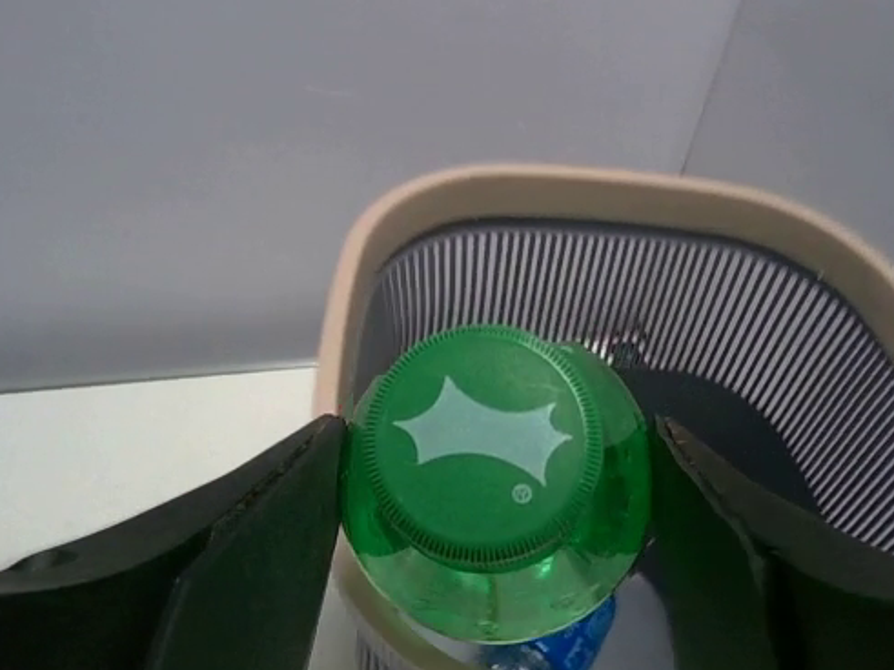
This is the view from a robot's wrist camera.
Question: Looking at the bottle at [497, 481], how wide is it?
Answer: Approximately 0.058m.

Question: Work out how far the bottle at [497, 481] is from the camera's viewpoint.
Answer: Approximately 0.125m.

